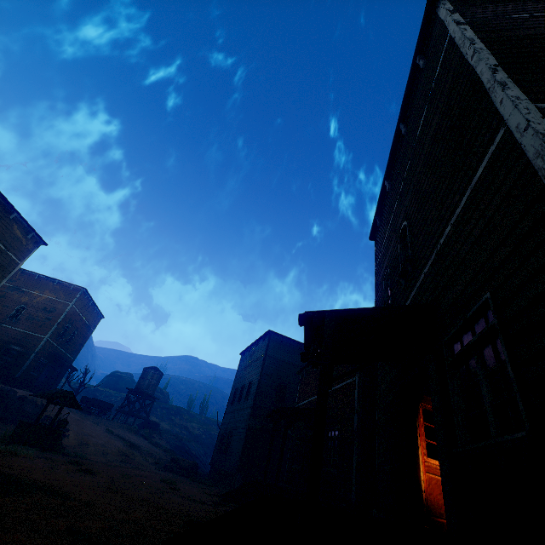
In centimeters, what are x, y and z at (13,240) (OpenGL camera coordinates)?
(-1705, 210, -1792)

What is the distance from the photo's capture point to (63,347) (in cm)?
3081

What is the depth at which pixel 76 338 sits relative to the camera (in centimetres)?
3281

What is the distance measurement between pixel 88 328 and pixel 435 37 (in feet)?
136

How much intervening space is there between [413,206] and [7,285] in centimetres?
3927

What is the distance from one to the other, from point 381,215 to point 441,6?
6.64m

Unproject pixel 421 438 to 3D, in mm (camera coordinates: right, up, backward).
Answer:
(2857, -3184, -5238)

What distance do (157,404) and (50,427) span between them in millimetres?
39460

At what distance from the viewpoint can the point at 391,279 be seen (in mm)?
8469

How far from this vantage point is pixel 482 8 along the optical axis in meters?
5.79

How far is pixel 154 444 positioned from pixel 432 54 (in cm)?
3574

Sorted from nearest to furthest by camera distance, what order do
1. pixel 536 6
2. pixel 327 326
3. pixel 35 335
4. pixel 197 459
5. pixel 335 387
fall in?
1. pixel 327 326
2. pixel 536 6
3. pixel 335 387
4. pixel 35 335
5. pixel 197 459

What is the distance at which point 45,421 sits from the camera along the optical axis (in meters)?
18.6

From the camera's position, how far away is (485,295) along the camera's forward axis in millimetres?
3232

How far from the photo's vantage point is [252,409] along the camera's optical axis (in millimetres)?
20094

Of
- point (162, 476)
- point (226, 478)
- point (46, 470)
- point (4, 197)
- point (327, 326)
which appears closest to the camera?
point (327, 326)

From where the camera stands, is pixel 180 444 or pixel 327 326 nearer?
pixel 327 326

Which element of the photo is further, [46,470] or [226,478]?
[226,478]

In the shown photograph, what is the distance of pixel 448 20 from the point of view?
5.71 metres

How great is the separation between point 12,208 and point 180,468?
807 inches

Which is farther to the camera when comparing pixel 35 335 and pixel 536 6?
pixel 35 335

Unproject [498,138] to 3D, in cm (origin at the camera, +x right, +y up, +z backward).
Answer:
(280, 166, -337)

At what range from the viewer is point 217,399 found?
257 feet
